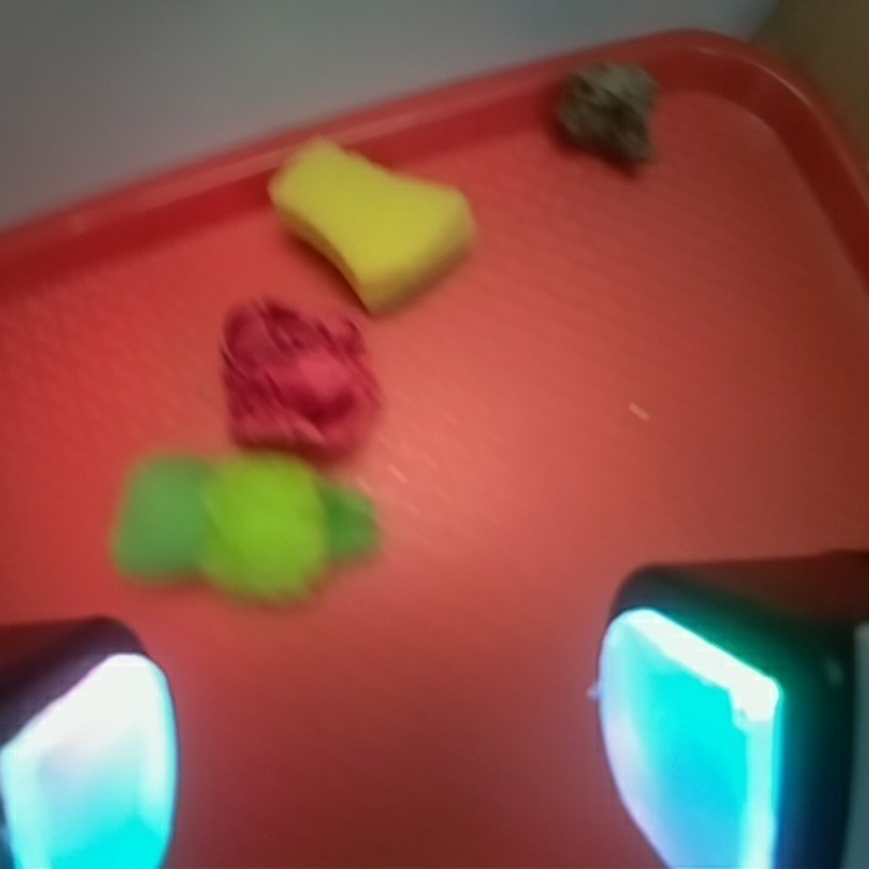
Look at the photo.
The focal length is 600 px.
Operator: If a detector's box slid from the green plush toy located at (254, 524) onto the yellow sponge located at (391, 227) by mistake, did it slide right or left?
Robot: right
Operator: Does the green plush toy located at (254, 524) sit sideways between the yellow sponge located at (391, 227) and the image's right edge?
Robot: no
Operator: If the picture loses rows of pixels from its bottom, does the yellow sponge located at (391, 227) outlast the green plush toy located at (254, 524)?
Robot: yes
